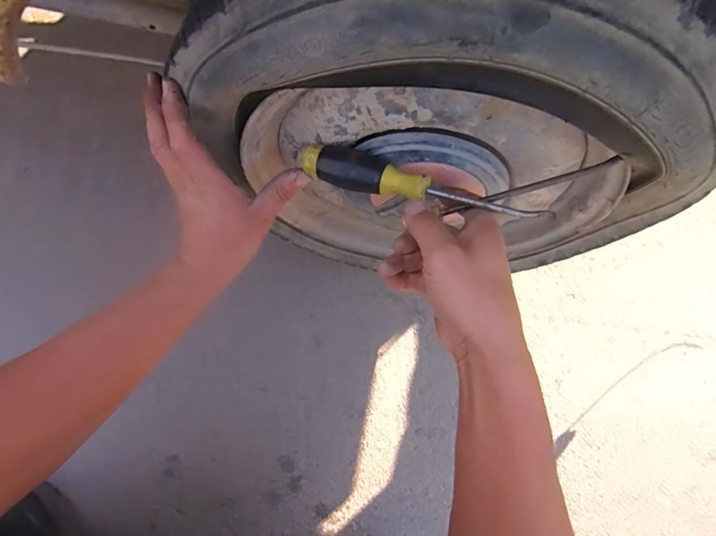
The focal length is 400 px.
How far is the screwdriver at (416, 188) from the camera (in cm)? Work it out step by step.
Edges: (307, 145), (531, 217)
Real span across the view ~ 18.1 cm
Apparent span = sqrt((531 - 307)**2 + (217 - 145)**2) = 235 px
Depth = focal length * real span / apparent span = 400 * 18.1 / 235 = 30.8 cm
